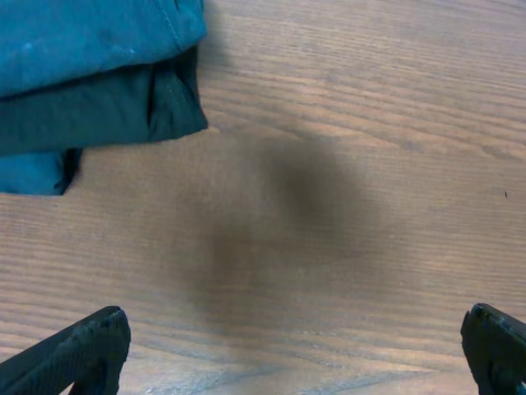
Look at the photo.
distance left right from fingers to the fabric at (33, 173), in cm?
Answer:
left 18.1
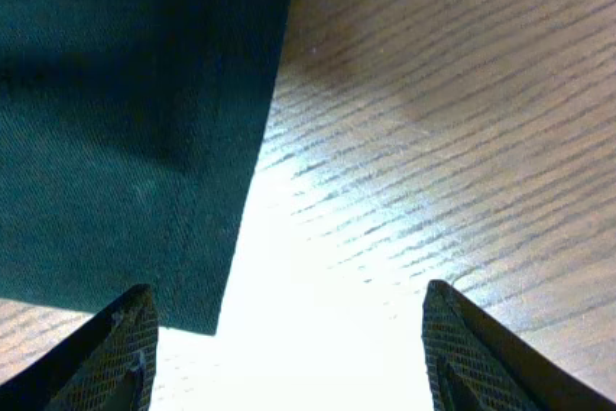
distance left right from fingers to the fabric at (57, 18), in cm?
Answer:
left 6.0
